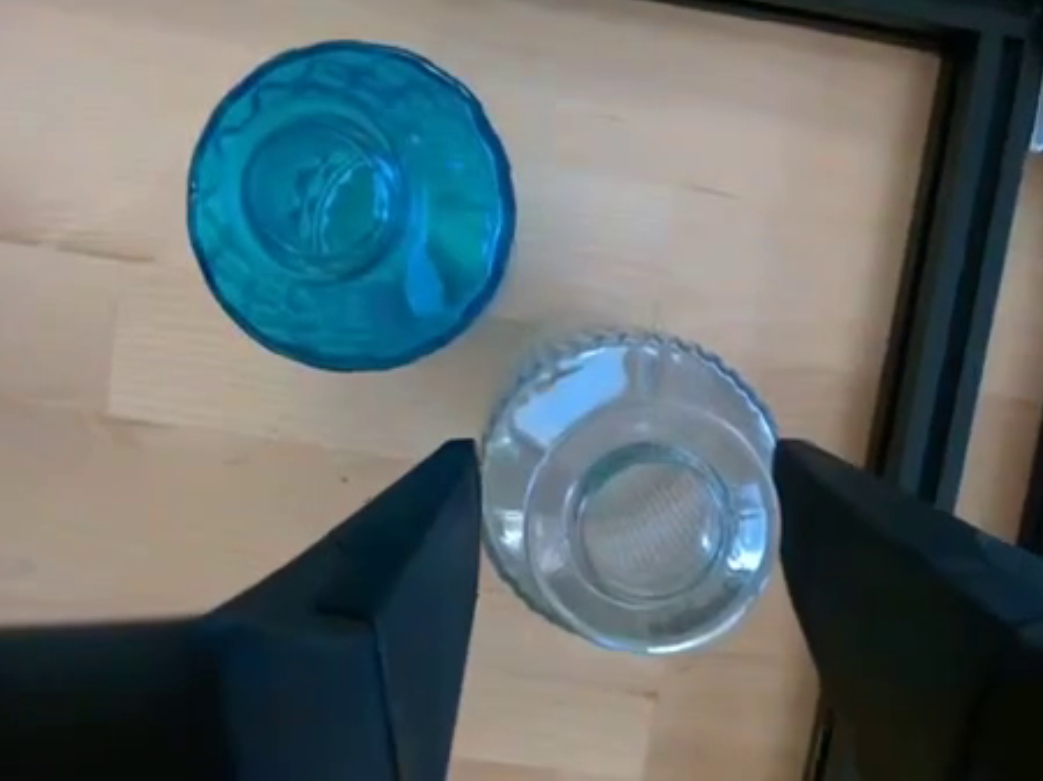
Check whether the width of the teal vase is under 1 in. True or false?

False.

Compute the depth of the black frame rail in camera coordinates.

Approx. 9 in.

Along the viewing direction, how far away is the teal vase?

Approx. 5 in.

